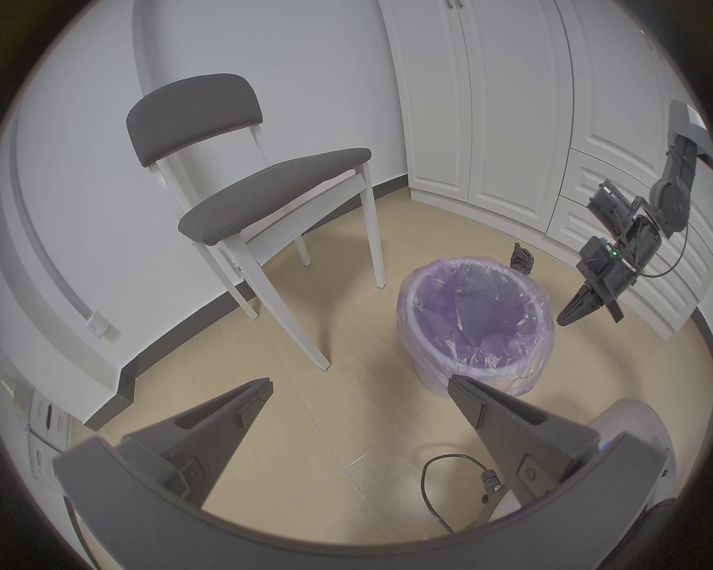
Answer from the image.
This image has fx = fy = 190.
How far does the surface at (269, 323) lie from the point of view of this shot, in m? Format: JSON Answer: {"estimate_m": 0.650}
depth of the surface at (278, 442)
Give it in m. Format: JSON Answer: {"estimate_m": 0.371}
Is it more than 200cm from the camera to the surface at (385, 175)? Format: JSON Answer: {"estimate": false}
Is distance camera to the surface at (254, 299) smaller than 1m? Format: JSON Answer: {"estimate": true}
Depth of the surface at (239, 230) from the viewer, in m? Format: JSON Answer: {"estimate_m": 0.202}
